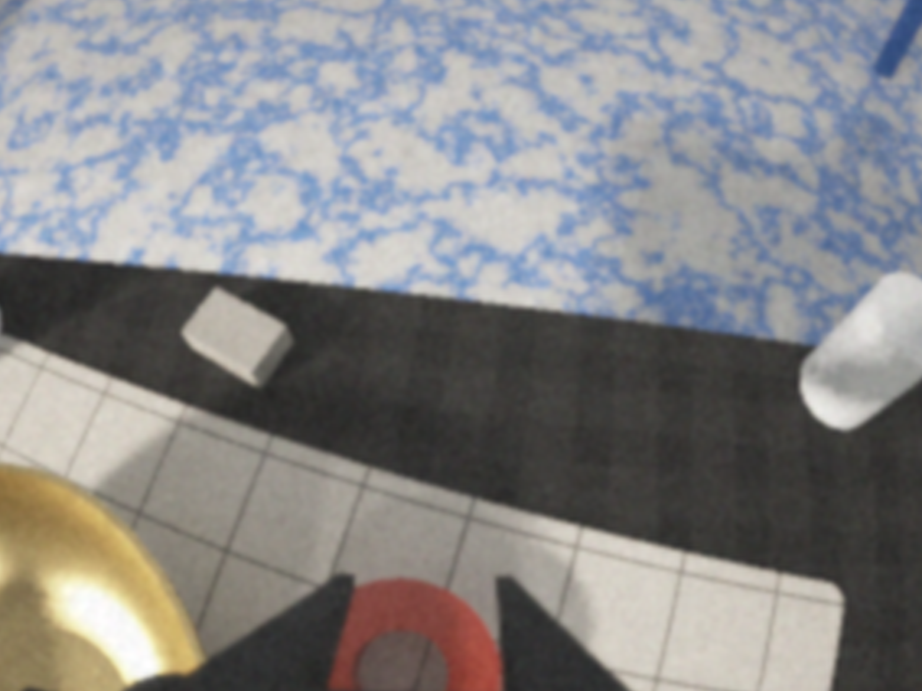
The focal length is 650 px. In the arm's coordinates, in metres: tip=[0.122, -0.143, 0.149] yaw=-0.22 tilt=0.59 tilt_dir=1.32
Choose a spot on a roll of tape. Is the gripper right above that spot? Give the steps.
Roll of tape: at (428, 617)
Where the gripper would land: (434, 604)
Offset right in the image ≈ -0.002 m
Offset up in the image ≈ -0.005 m
Image right, in the arm's axes = (cos(yaw), sin(yaw)) = (cos(-0.22), sin(-0.22)) = (0.976, -0.218)
Image up, in the arm's axes = (-sin(yaw), cos(yaw)) = (0.218, 0.976)
Move = offset right · image right + offset up · image up = -0.002 · (0.976, -0.218) + (-0.005) · (0.218, 0.976) = (-0.003, -0.004) m
Target = tip + move = (0.122, -0.143) + (-0.003, -0.004) = (0.119, -0.147) m
Distance to move = √((-0.003)² + (-0.004)²) = 0.005 m
Lined up (within 0.02 m)? 0.005 < 0.02, so yes
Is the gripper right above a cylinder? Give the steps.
Cylinder: at (878, 350)
Where the gripper would land: (434, 604)
Offset right in the image ≈ 0.163 m
Offset up in the image ≈ 0.076 m
Image right, in the arm's axes = (cos(yaw), sin(yaw)) = (cos(-0.22), sin(-0.22)) = (0.976, -0.218)
Image up, in the arm's axes = (-sin(yaw), cos(yaw)) = (0.218, 0.976)
Move = offset right · image right + offset up · image up = 0.163 · (0.976, -0.218) + 0.076 · (0.218, 0.976) = (0.176, 0.039) m
Target = tip + move = (0.122, -0.143) + (0.176, 0.039) = (0.298, -0.104) m
Distance to move = √(0.176² + 0.039²) = 0.180 m
Lined up (within 0.02 m)? 0.180 ≥ 0.02, so no
